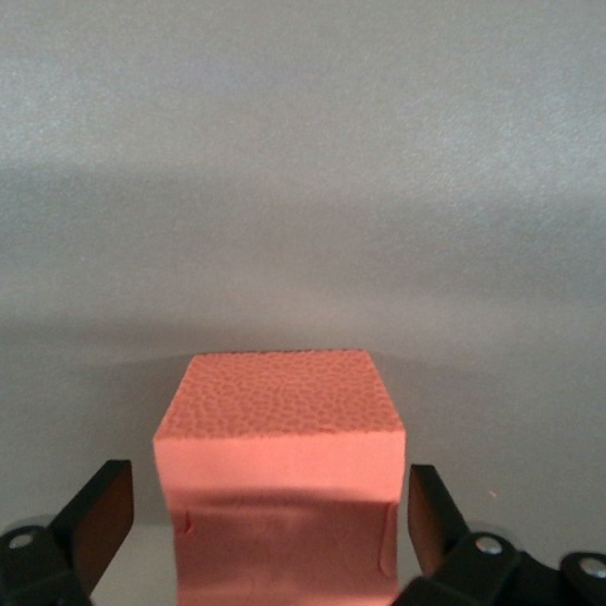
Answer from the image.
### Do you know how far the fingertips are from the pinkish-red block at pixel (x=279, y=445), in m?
0.064 meters

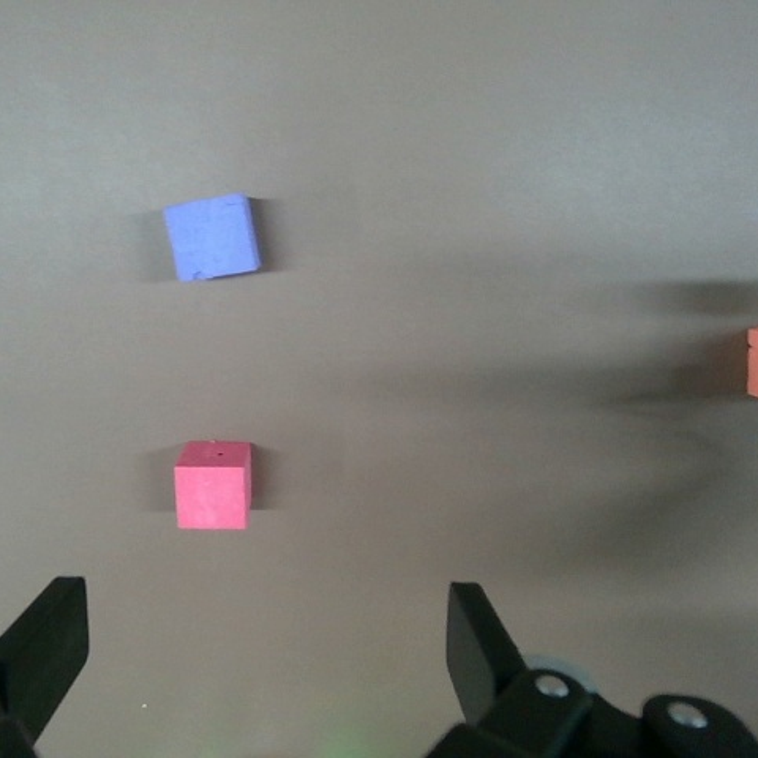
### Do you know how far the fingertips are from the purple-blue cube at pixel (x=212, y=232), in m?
0.363 meters

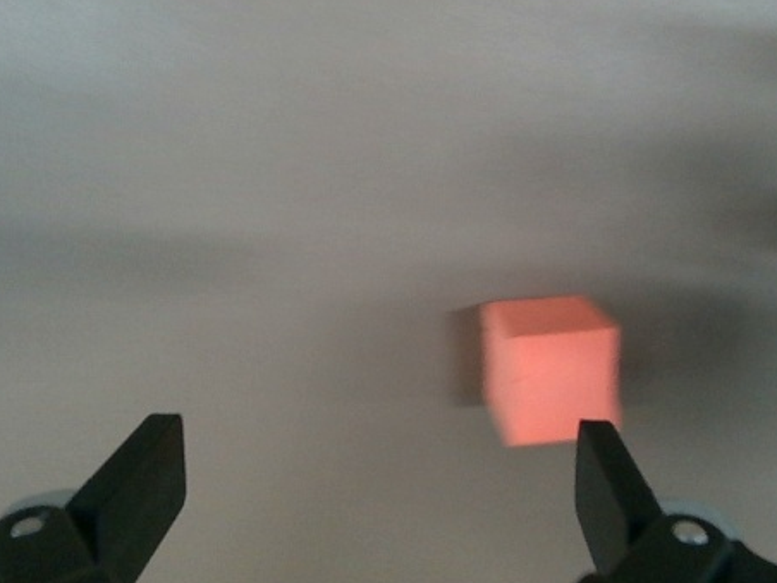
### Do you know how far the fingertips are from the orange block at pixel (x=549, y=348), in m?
0.202 meters

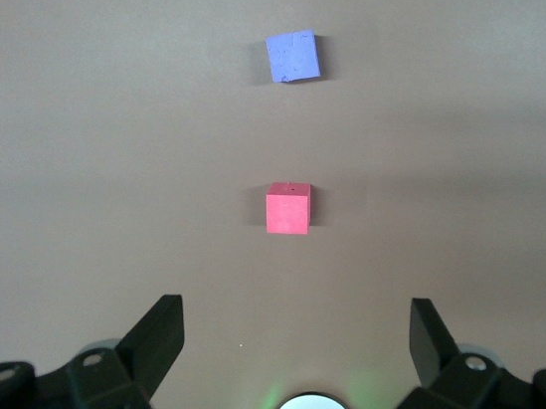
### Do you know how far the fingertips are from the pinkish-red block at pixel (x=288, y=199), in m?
0.388 meters

